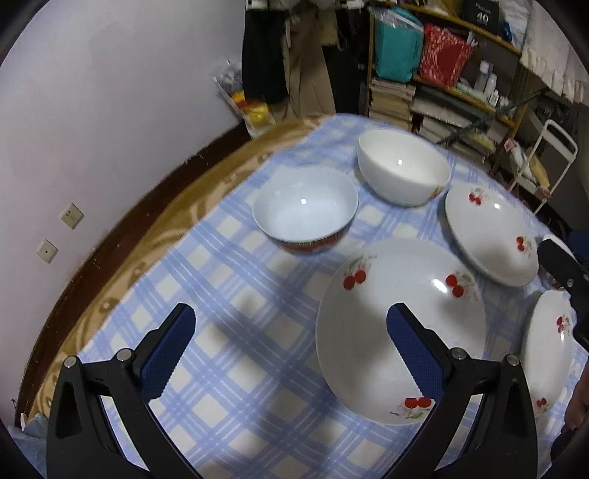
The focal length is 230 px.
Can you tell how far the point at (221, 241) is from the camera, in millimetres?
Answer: roughly 284 mm
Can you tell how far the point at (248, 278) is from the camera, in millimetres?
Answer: roughly 245 mm
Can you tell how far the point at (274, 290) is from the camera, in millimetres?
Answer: roughly 235 mm
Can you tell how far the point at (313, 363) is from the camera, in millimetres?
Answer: roughly 190 mm
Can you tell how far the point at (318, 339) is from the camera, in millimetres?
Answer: roughly 180 mm
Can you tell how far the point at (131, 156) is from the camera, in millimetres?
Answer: roughly 733 mm
